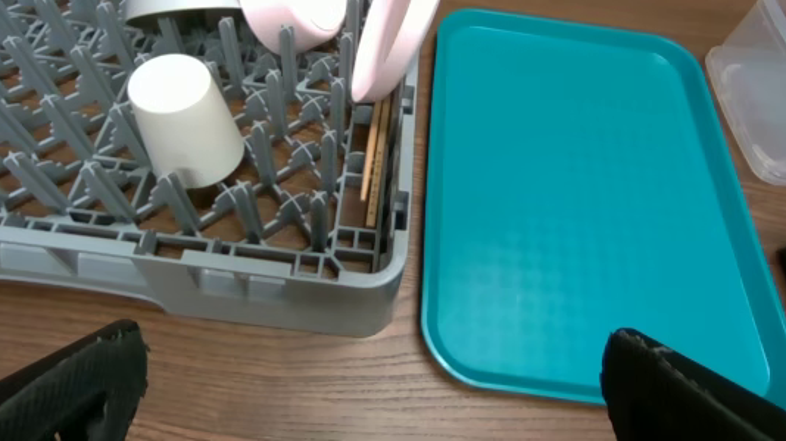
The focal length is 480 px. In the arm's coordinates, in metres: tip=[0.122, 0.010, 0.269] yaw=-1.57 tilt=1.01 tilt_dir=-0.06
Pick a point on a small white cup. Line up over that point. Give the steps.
Small white cup: at (190, 133)
Where the gripper would land: (331, 433)
Offset right in the picture ≈ -0.114 m
Offset up in the picture ≈ 0.184 m
Picture right, in the arm's axes = (cos(yaw), sin(yaw)) = (cos(-1.57), sin(-1.57)) = (0.001, -1.000)
Picture up, in the arm's axes = (-sin(yaw), cos(yaw)) = (1.000, 0.001)
Move = offset right · picture right + offset up · picture up = -0.114 · (0.001, -1.000) + 0.184 · (1.000, 0.001) = (0.184, 0.114) m
Goal = tip + move = (0.122, 0.010) + (0.184, 0.114) = (0.306, 0.124) m
Length of the move = √(0.184² + 0.114²) = 0.216 m
Lined up before the move (within 0.02 m)? 0.216 ≥ 0.02, so no
